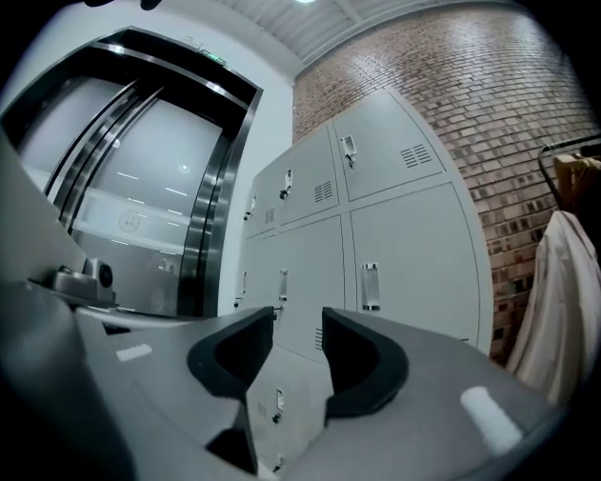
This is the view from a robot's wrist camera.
> Not the pixel distance, the real one: how far is point x=362, y=182 from point x=390, y=326 in metres?
0.388 m
> How far from the camera would you say point x=345, y=225 is in metres?
0.380 m
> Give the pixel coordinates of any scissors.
no scissors visible
> Tell me if the door handle at x=370, y=286 is nearer to the camera than 0.7 m.
yes
